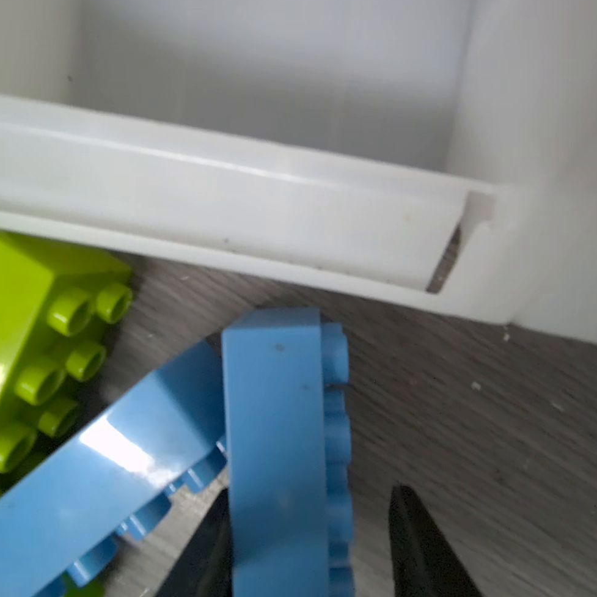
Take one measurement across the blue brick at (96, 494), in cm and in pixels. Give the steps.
True size ≈ 2.2 cm
Opposite edges: (59, 449), (129, 535)
Size in pixels = sqrt((129 - 59)^2 + (535 - 449)^2) = 111 px
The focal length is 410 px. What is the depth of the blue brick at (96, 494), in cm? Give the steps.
Distance from the camera = focal length * true size / size in pixels = 410 * 2.2 / 111 = 8.1 cm
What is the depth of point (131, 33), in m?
0.104
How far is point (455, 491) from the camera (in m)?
0.110
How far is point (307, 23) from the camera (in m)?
0.103
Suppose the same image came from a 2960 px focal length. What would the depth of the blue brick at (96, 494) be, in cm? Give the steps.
Distance from the camera = focal length * true size / size in pixels = 2960 * 2.2 / 111 = 58.7 cm
